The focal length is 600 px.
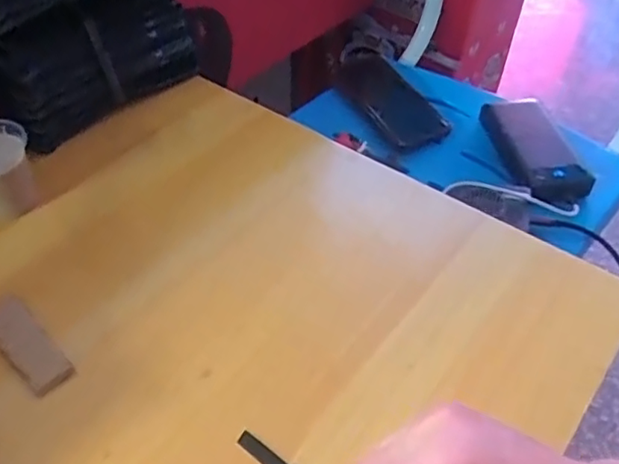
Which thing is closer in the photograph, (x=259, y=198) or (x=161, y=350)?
(x=161, y=350)

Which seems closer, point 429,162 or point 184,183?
point 184,183

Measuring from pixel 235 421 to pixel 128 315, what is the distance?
122mm

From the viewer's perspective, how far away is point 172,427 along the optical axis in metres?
0.374

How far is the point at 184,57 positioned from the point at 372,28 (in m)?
0.757

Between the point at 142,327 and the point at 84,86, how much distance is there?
1.041 ft

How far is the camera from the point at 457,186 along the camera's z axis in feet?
2.112

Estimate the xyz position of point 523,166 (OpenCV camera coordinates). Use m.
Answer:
(0.245, -0.075, 0.703)

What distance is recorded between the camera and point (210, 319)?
0.445 meters

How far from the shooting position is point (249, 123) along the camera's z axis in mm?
610

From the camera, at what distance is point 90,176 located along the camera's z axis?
0.583 metres

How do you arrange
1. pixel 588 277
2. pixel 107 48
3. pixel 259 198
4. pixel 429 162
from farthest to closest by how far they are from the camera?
pixel 429 162 > pixel 107 48 > pixel 259 198 > pixel 588 277

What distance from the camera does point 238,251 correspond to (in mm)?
508

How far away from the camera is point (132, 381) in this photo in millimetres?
396

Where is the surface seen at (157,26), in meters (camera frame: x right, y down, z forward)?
(-0.175, -0.237, 0.684)

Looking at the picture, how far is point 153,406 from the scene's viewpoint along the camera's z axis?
1.259 feet

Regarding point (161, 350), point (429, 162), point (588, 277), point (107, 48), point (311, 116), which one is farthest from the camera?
point (311, 116)

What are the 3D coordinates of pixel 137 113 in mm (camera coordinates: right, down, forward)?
(-191, -131, 658)

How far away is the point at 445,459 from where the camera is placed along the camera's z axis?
0.196 m

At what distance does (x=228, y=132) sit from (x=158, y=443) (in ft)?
1.098

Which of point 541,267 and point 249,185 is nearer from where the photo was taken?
point 541,267

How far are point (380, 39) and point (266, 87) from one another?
0.284 meters

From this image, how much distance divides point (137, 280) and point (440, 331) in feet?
0.780
